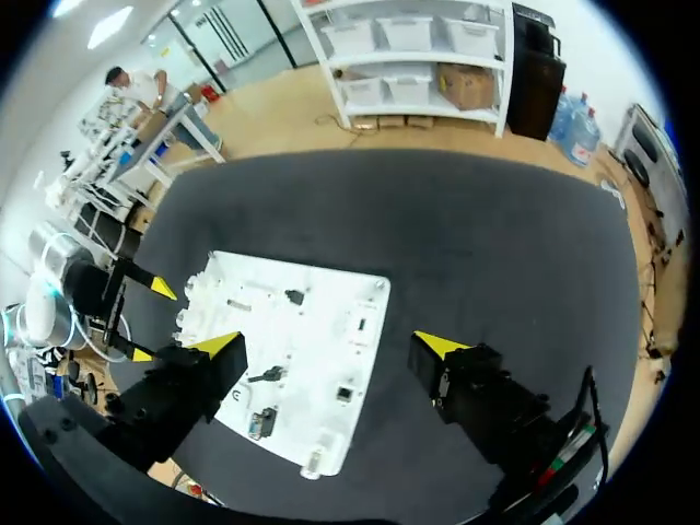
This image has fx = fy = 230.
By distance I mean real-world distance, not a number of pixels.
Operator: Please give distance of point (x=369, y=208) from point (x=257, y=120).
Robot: 215.1 centimetres.
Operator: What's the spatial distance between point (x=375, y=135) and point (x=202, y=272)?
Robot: 136.7 centimetres.
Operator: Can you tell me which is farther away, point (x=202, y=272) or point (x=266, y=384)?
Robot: Point (x=202, y=272).
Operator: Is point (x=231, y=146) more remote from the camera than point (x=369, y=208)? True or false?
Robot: True.
